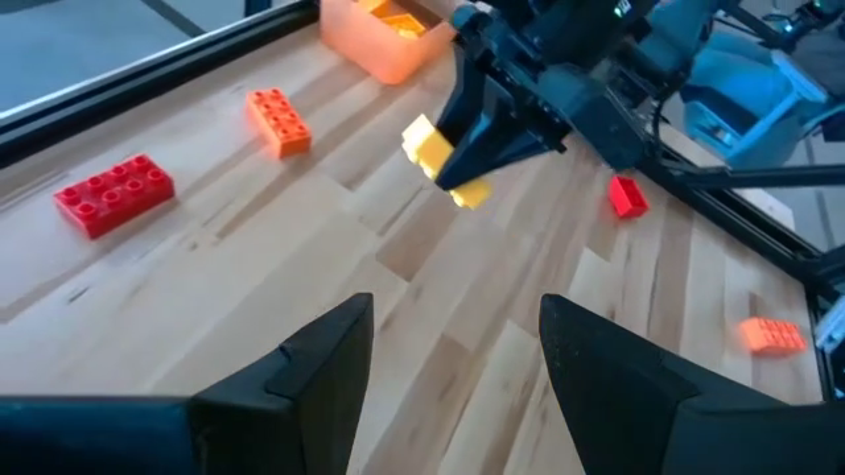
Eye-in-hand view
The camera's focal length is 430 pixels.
**Say how far the yellow block at (x=427, y=147) is from the red block at (x=98, y=203).**
223 millimetres

**width of the red block at (x=98, y=203)?**
35 millimetres

**How far into the scene is the yellow block at (x=427, y=147), counting from the camera?**
245 millimetres

